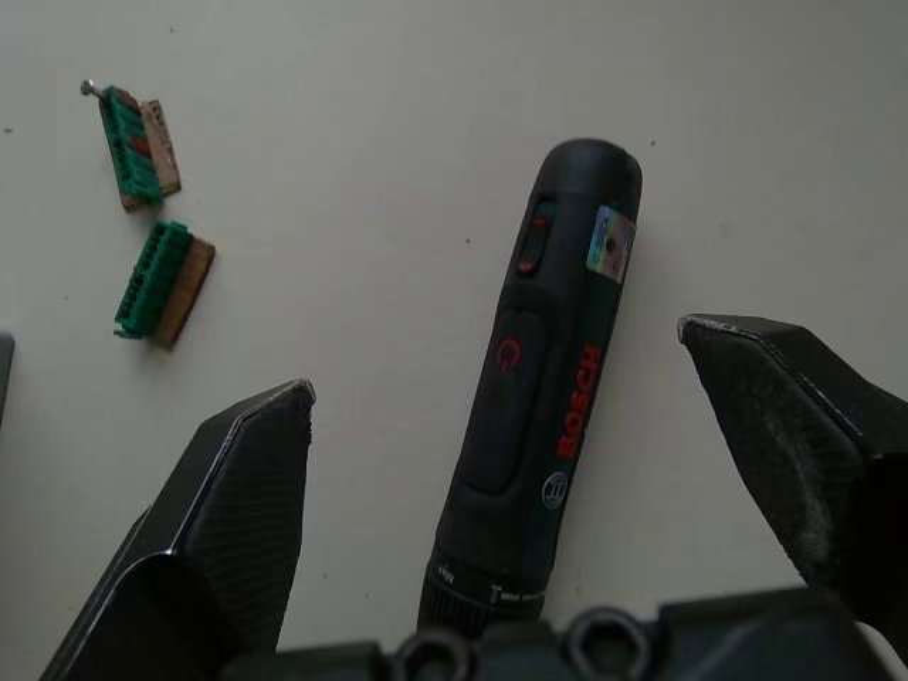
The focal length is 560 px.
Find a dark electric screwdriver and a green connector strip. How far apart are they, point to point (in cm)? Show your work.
Dark electric screwdriver: at (497, 538), depth ≈ 15.7 cm
Green connector strip: at (168, 241), depth ≈ 20.2 cm
Difference in the image plane ≈ 14.8 cm
Depth difference = 20.2 - 15.7 = 4.5 cm
Distance = sqrt(difference in the image plane^2 + depth difference^2) = sqrt(14.8^2 + 4.5^2) = 15.5 cm
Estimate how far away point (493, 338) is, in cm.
16.7
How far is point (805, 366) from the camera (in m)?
0.071
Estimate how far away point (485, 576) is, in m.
0.157
